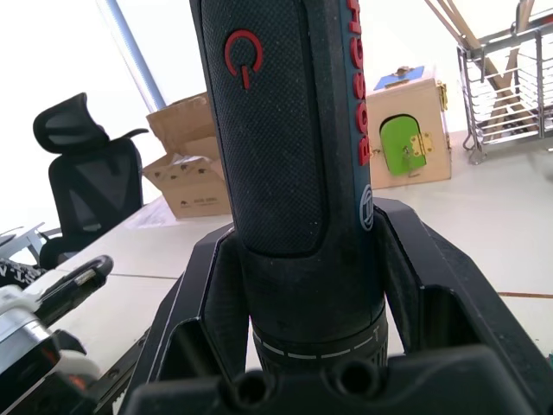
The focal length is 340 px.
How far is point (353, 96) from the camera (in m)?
0.069
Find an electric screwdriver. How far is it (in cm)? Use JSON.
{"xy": [282, 60], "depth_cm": 6.2}
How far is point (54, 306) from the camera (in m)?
0.190
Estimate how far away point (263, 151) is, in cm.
6.8
